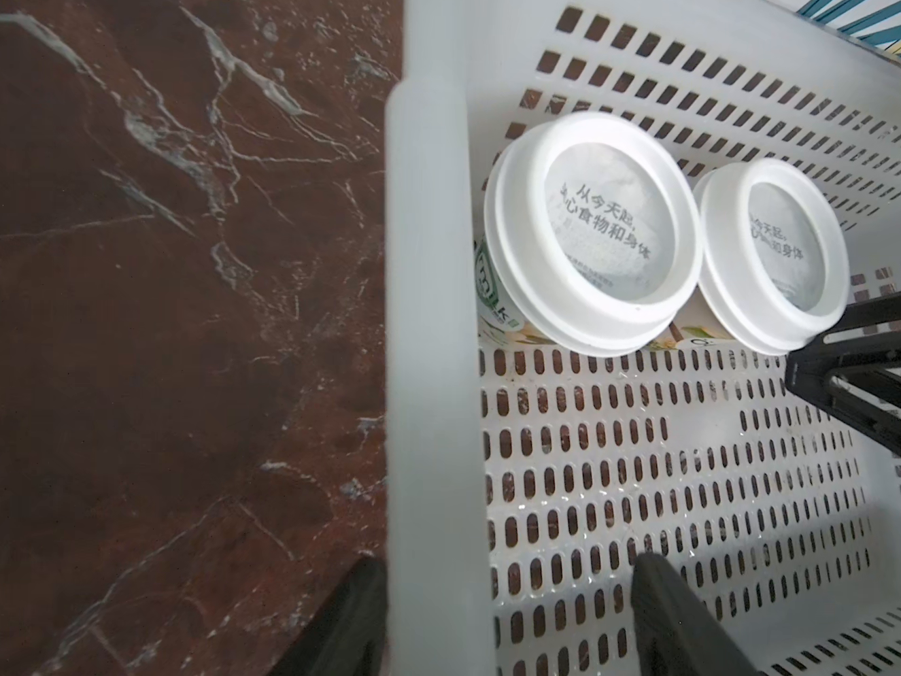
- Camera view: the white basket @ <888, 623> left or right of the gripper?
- right
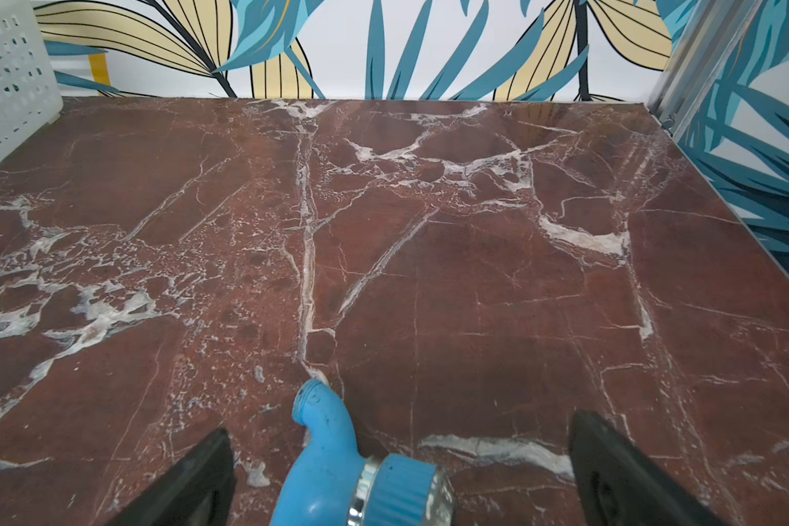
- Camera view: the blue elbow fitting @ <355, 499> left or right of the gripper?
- left
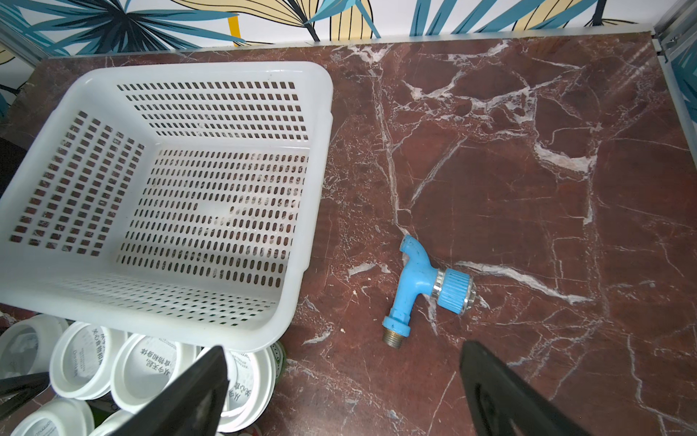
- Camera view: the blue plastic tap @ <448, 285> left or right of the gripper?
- right
